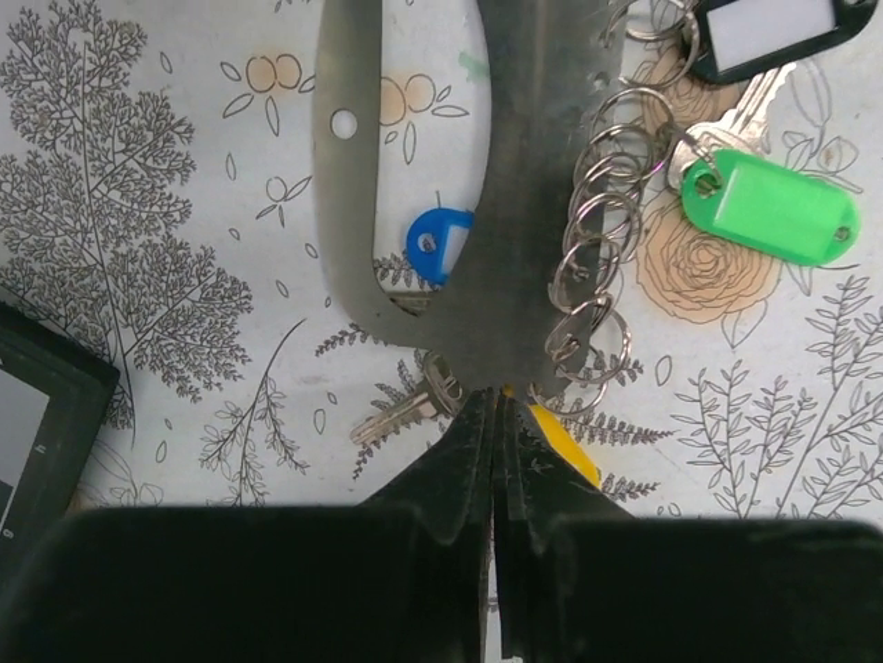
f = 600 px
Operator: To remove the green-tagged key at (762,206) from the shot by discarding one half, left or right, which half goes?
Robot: right
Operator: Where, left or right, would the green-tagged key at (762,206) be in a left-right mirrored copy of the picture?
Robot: left
